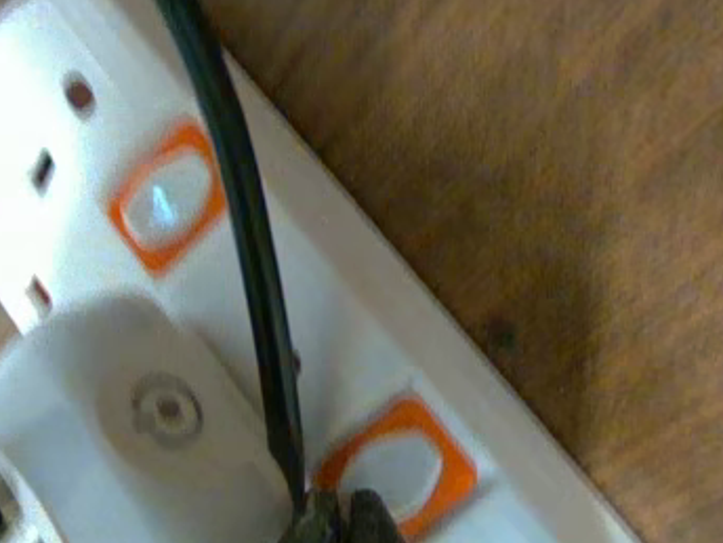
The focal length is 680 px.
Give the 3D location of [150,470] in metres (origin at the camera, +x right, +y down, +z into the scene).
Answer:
(-0.024, 0.023, 0.078)

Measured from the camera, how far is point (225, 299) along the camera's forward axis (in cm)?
10.2

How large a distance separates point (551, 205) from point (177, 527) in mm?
66

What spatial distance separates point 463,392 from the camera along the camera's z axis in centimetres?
9.8

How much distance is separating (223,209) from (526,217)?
0.149ft

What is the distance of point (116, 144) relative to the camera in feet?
0.356

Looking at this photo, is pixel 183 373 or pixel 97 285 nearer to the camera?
pixel 183 373

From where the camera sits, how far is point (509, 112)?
100 millimetres

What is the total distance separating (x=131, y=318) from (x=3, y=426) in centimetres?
2.0

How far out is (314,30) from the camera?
11.4cm

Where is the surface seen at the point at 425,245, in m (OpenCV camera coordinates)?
(0.010, -0.004, 0.113)

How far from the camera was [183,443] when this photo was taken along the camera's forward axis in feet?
0.270

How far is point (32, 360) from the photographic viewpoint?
83 millimetres

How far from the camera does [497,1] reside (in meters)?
0.097

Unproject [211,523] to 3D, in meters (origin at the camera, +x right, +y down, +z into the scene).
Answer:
(-0.018, 0.029, 0.079)

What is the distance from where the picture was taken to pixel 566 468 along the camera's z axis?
4.08 inches

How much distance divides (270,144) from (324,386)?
4.0 centimetres

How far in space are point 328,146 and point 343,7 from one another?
0.023 m

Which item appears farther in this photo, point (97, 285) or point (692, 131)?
point (97, 285)

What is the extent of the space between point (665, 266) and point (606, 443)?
0.096 ft
